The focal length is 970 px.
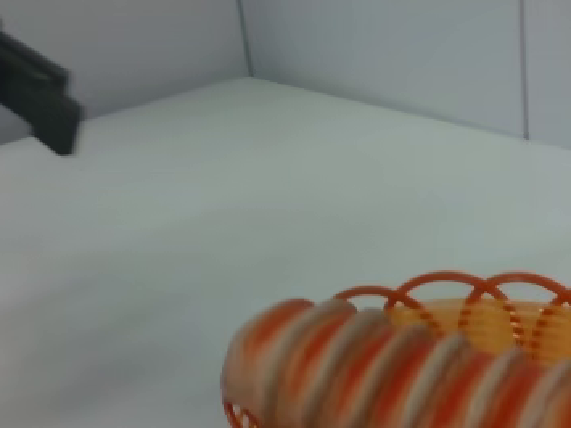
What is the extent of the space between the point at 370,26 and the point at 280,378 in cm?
53.9

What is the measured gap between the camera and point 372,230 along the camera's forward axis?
1.879ft

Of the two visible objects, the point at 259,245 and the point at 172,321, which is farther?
the point at 259,245

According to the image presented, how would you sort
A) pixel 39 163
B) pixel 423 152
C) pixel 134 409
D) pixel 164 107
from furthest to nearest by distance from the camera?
pixel 164 107 → pixel 39 163 → pixel 423 152 → pixel 134 409

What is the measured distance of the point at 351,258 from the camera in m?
0.541

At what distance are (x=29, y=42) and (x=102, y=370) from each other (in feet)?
1.785

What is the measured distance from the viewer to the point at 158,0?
981mm

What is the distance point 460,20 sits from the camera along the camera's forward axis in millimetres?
704

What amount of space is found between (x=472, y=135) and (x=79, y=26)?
43.0 centimetres

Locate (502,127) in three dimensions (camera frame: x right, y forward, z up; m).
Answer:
(0.157, 0.701, 0.062)

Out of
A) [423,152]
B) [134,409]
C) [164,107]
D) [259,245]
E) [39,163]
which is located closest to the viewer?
[134,409]

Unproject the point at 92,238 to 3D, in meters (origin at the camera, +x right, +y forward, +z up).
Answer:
(-0.126, 0.642, -0.016)

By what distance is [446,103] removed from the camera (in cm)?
75.1

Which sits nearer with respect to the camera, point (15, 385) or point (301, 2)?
point (15, 385)

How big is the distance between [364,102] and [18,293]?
1.253ft

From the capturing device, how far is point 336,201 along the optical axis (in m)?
0.630

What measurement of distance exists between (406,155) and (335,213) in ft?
0.352

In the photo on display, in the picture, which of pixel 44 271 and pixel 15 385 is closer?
pixel 15 385

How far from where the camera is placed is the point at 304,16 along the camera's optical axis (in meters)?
0.888

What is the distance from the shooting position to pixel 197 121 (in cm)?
88.5

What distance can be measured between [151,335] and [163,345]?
16mm

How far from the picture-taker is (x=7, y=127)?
0.948 meters

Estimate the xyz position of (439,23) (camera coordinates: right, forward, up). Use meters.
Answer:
(0.114, 0.724, 0.141)
